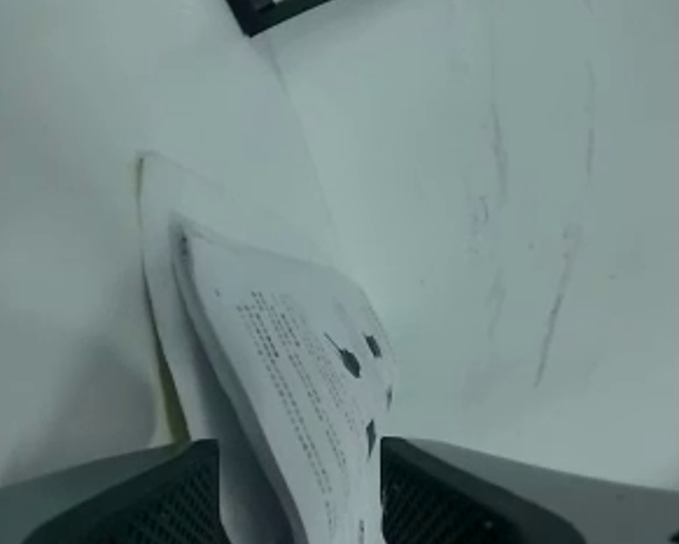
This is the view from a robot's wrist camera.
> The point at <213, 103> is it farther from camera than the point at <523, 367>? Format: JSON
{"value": false}
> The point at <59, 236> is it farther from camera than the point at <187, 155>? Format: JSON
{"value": false}
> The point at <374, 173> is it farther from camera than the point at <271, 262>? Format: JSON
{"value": true}
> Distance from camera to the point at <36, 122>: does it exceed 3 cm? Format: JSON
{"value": true}
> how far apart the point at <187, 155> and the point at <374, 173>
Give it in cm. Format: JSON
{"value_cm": 27.7}
